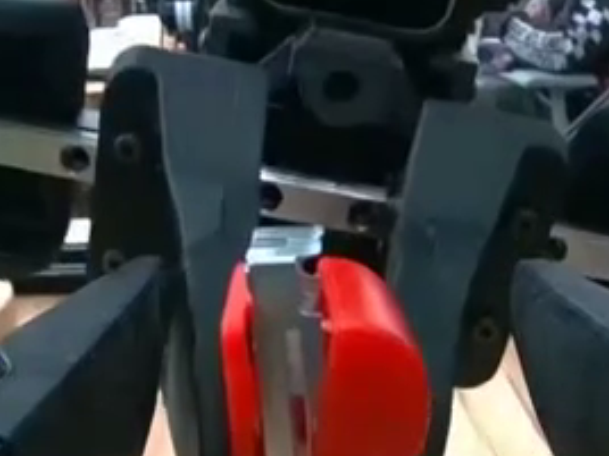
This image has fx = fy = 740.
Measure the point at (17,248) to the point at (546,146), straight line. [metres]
approximately 0.117 m
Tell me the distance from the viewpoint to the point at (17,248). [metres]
approximately 0.167 m
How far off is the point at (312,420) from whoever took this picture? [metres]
approximately 0.082 m
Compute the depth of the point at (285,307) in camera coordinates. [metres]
approximately 0.081 m
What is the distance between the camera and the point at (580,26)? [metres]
approximately 2.388 m
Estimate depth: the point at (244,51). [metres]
approximately 0.166 m
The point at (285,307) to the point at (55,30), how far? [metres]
approximately 0.095 m
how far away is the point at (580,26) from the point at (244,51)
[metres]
approximately 2.482 m
